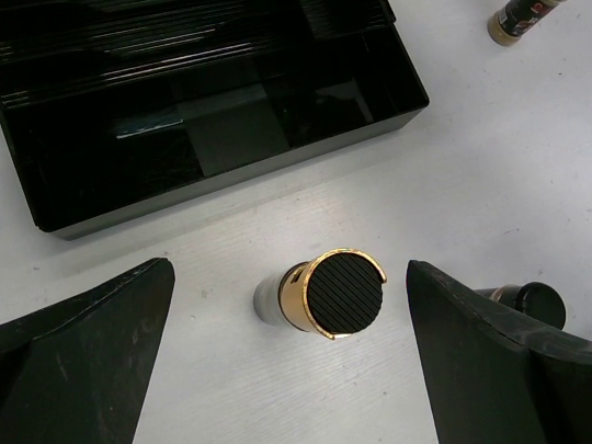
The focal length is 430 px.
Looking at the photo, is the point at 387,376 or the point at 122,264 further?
the point at 387,376

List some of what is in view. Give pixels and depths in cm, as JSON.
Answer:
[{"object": "black tray", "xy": [224, 190], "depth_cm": 37.0}, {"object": "yellow-banded jar", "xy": [328, 294], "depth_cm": 19.8}]

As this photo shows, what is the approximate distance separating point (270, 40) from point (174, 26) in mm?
82

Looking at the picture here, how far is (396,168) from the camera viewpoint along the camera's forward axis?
41.2cm

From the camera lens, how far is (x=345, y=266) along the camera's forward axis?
203mm

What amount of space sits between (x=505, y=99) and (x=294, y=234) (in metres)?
0.282

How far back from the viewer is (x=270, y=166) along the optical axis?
14.14 inches

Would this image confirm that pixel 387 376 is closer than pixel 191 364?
No

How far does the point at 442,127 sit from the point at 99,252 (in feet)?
1.113

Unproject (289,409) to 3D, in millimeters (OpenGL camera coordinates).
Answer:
(-5, -152, -348)

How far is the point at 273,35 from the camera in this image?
380 millimetres

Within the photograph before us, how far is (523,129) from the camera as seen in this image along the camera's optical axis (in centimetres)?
45.6

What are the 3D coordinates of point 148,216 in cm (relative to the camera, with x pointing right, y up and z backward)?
(-12.0, 0.4, -35.2)

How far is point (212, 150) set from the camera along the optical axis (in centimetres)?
37.2

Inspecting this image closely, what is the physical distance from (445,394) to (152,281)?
0.090 metres

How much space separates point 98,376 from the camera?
0.328ft

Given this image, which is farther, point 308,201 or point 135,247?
point 308,201

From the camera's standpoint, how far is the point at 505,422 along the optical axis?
7.5 centimetres
